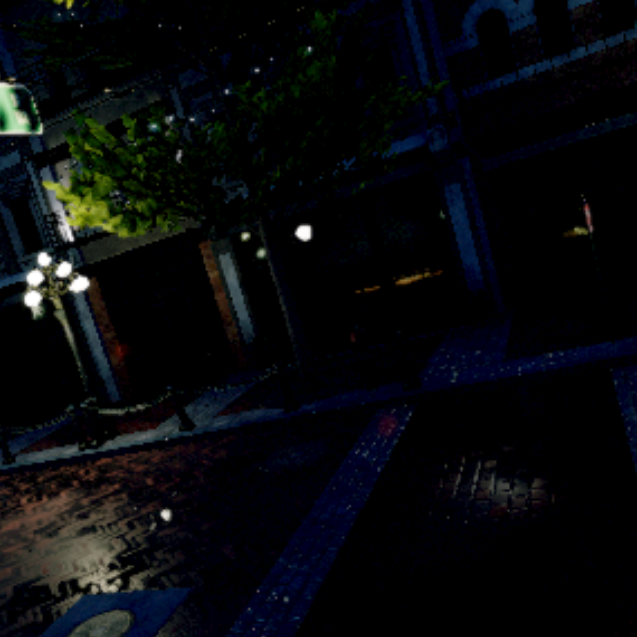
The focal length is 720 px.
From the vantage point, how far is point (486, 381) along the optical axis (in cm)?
1022

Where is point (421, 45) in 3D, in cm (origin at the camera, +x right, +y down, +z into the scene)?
(175, -486, 1380)

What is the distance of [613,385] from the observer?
9069 millimetres

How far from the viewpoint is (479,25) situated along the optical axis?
46.0 ft

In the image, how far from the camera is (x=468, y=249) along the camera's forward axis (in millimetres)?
14341

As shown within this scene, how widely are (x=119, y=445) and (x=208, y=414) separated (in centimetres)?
172

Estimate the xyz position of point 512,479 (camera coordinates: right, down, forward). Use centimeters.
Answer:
(185, 160, 711)

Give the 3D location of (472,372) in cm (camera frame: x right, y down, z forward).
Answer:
(221, 85, 1089)

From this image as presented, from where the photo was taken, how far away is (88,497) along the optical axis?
10.3m

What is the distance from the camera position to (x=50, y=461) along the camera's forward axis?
12.8m

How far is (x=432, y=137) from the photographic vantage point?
13694 mm

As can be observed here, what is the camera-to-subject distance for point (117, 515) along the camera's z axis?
916 centimetres

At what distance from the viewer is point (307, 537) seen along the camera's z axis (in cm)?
696
